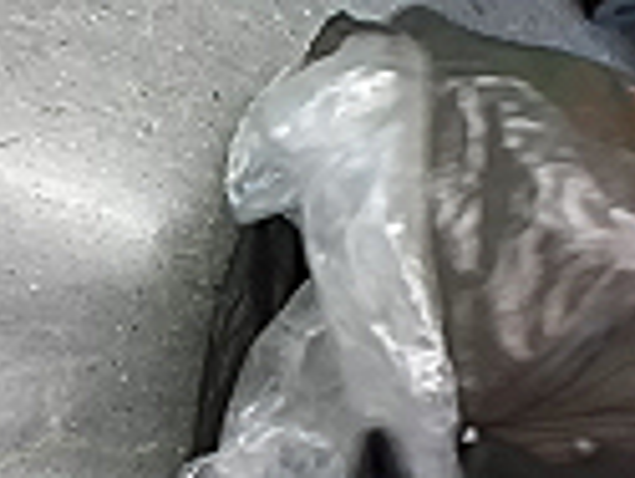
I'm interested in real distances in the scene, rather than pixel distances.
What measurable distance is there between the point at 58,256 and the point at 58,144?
0.057 meters

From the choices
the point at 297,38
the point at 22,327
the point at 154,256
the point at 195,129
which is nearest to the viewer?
the point at 22,327

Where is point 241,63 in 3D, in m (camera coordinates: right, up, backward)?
(-0.048, 0.112, -0.296)

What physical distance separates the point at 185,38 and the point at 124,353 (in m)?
0.185

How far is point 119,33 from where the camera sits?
0.265 metres

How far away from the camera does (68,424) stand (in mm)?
212

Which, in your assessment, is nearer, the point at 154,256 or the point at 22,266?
the point at 22,266

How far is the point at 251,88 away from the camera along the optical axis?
29.6 cm

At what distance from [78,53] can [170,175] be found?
0.078 meters

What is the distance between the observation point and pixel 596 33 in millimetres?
518

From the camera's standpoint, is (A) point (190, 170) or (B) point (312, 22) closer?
(A) point (190, 170)

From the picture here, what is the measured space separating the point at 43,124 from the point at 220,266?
4.38 inches

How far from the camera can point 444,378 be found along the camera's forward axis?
11.1 centimetres

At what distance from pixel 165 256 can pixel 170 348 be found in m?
0.047

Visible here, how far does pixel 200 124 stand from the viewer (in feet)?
0.899

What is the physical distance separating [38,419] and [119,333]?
47 millimetres

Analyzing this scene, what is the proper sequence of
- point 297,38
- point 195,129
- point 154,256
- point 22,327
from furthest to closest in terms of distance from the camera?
point 297,38
point 195,129
point 154,256
point 22,327

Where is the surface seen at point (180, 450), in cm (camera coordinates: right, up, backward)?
(-6.6, -10.2, -22.7)

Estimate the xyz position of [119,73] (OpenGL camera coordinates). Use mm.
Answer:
(-108, 91, -259)

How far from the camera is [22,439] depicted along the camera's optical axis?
204 mm

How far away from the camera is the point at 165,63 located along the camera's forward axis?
10.74 inches

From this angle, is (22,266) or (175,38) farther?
(175,38)

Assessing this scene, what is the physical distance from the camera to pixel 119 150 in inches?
9.84
